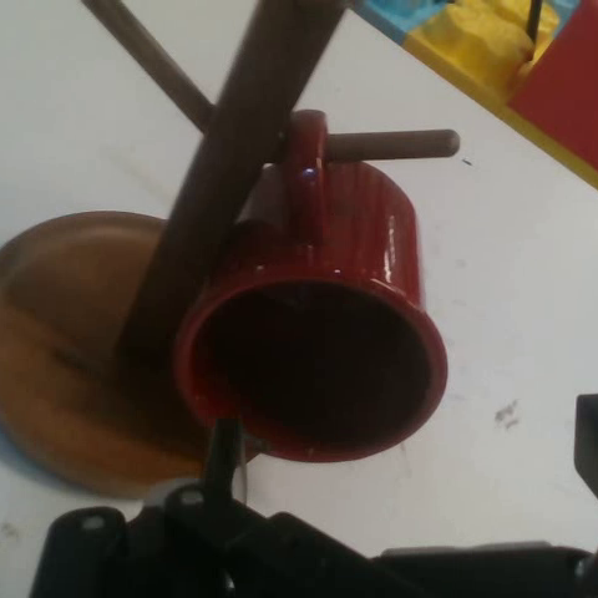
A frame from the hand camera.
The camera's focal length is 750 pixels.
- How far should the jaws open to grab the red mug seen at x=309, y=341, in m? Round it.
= 0.09
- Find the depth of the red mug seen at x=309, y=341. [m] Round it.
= 0.34
